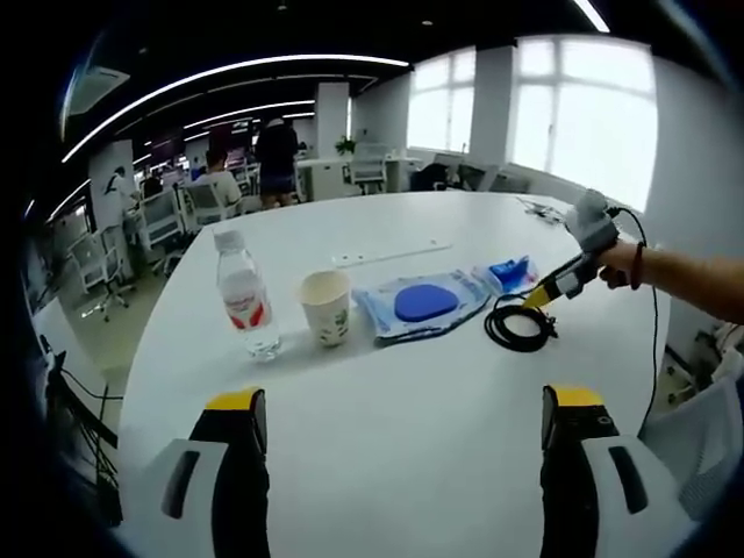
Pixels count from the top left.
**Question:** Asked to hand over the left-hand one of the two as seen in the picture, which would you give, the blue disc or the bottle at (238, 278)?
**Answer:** the bottle

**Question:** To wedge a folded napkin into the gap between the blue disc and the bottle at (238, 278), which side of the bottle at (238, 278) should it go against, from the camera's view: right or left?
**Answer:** right

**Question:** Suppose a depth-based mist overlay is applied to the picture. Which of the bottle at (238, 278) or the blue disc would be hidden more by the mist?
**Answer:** the blue disc

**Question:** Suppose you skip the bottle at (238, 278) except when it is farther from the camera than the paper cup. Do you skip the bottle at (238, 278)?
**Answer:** yes

